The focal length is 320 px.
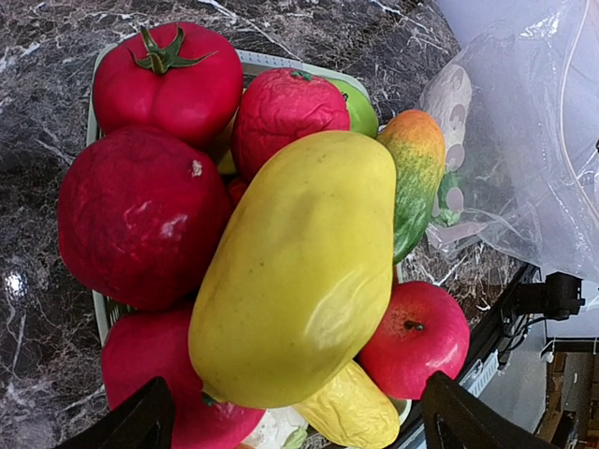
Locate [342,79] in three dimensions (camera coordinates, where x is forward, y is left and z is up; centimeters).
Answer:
(23.7, -4.0, 11.6)

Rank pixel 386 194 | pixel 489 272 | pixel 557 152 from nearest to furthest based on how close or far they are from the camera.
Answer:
1. pixel 386 194
2. pixel 557 152
3. pixel 489 272

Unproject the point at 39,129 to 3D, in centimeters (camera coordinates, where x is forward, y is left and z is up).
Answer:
(18.8, 19.6, 7.5)

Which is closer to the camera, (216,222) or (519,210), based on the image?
(216,222)

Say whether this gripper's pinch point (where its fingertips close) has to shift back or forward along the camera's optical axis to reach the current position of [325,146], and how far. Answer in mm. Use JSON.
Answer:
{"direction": "forward", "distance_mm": 21}

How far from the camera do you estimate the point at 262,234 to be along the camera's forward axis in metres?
0.092

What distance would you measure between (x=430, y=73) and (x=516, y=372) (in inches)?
24.86

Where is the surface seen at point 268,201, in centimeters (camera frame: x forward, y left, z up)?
(10.0, 0.7, 0.7)

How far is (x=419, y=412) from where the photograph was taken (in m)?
0.346

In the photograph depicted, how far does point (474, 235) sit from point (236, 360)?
26.0 centimetres

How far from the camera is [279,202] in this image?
9.8 centimetres

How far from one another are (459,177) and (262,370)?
0.243 meters

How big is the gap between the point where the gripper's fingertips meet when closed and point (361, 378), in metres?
0.080

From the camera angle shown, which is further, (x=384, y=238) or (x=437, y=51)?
(x=437, y=51)

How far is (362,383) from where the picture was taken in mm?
157

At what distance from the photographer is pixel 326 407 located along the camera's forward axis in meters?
0.147

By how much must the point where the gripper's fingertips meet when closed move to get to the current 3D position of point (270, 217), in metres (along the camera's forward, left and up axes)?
(0.003, 0.009, 0.056)

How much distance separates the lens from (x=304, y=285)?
0.084 metres

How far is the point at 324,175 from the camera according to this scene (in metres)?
0.103

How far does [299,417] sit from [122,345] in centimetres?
12.5

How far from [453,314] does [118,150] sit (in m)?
0.188

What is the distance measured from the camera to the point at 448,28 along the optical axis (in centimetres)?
58.9

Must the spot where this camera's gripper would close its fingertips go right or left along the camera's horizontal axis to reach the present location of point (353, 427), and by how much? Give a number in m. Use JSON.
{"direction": "right", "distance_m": 0.032}

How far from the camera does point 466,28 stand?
0.622 metres

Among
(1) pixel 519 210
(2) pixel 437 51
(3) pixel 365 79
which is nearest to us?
(1) pixel 519 210

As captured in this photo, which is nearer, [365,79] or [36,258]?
[36,258]

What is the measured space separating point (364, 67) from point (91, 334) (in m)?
0.425
